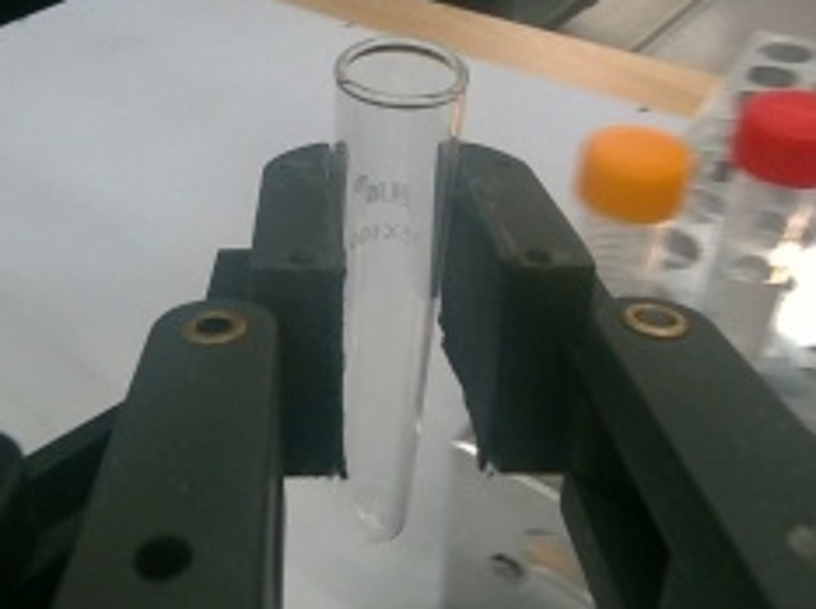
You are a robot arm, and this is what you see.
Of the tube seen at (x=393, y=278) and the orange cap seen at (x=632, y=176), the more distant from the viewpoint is the orange cap.
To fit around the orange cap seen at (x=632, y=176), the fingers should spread 2 centimeters.
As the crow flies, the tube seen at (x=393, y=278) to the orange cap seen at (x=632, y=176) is 7 centimeters.
